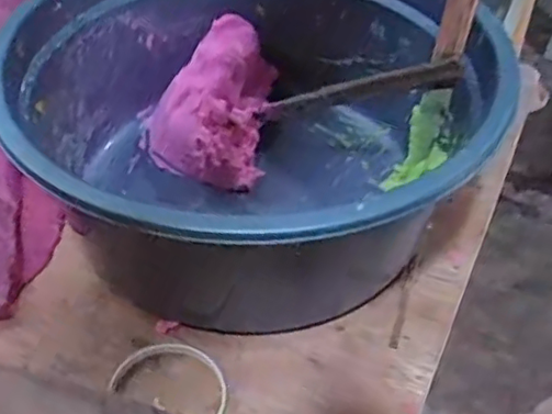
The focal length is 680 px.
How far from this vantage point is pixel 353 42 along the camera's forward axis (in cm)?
70.4

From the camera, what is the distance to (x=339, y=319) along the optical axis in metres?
0.571

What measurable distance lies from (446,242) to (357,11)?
0.803 feet

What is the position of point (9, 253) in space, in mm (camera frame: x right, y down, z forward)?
(-233, 40, 582)

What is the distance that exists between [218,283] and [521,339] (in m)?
1.273

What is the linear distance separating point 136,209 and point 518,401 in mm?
1353

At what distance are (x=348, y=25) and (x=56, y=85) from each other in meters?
0.296

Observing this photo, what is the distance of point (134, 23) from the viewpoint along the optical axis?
68.9 centimetres

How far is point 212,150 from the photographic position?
649 millimetres

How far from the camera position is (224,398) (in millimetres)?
515

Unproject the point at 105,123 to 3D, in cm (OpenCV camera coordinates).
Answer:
(-17.7, -8.7, 69.5)

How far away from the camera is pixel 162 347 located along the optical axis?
0.543m

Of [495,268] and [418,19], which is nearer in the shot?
[418,19]

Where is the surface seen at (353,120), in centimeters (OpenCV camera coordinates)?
(8.2, -9.3, 73.1)

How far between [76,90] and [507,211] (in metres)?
1.462

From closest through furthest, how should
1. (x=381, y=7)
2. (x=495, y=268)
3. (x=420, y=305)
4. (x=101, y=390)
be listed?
1. (x=101, y=390)
2. (x=420, y=305)
3. (x=381, y=7)
4. (x=495, y=268)

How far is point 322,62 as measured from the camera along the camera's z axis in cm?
74.0

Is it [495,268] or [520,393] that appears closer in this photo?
[520,393]

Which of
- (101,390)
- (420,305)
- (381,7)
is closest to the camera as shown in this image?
(101,390)

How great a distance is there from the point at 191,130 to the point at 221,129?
0.032 m

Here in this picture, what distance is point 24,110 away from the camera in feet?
1.855

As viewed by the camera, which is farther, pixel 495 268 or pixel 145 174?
pixel 495 268

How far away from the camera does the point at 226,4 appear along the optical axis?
728 millimetres
